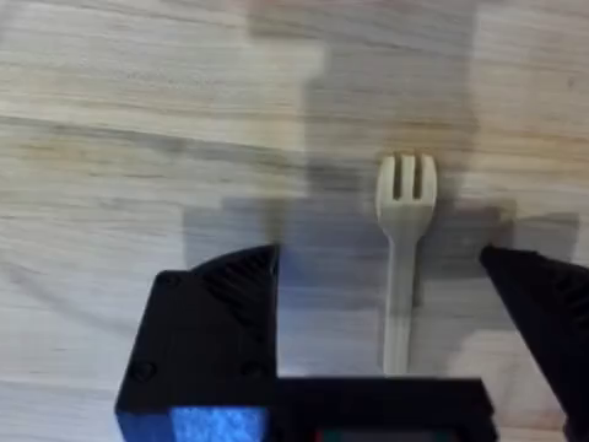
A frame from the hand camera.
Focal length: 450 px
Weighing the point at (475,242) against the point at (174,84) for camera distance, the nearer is the point at (174,84).
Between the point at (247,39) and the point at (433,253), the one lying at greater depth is the point at (433,253).
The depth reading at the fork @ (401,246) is 20.5 centimetres.
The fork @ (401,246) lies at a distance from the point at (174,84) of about 12.1 centimetres.
